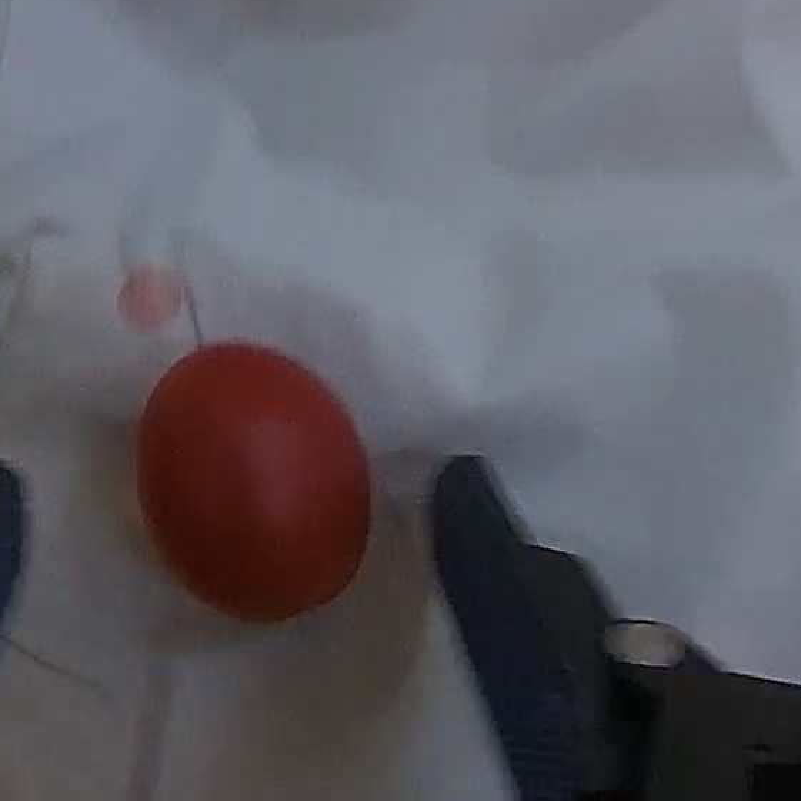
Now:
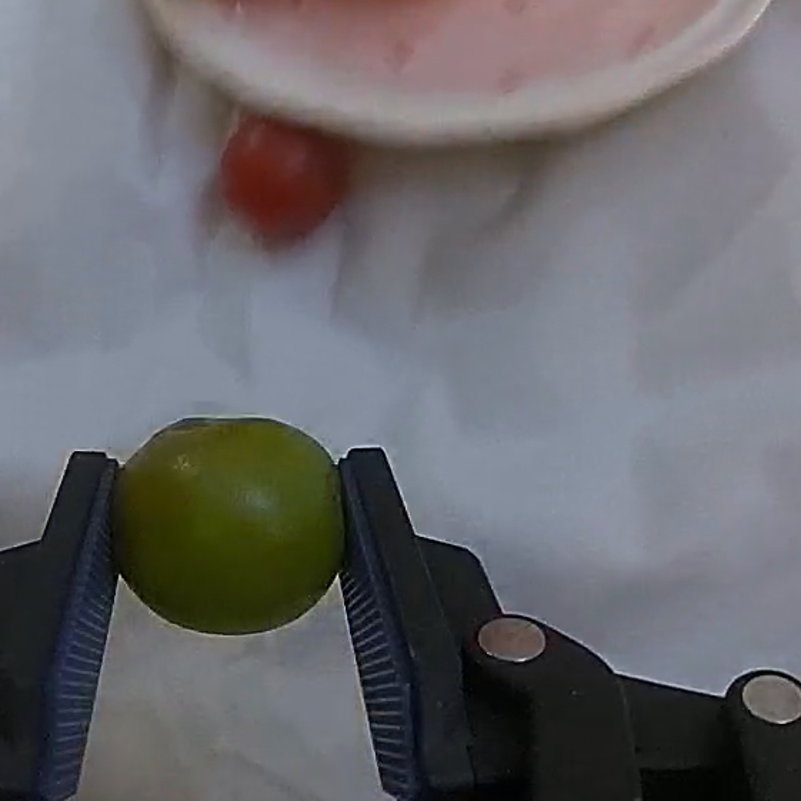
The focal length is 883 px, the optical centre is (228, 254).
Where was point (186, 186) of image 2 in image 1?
out of view
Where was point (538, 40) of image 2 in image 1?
out of view
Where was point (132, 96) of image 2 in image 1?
out of view
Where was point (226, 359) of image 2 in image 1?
out of view
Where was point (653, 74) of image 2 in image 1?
out of view
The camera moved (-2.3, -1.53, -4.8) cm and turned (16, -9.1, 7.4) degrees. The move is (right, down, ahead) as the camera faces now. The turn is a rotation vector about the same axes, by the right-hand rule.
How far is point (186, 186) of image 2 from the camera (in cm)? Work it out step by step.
Match in image 1: out of view, so can't triangulate
Depth: about 23.6 cm
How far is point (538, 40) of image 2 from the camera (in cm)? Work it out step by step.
Match in image 1: out of view, so can't triangulate
Depth: about 21.8 cm
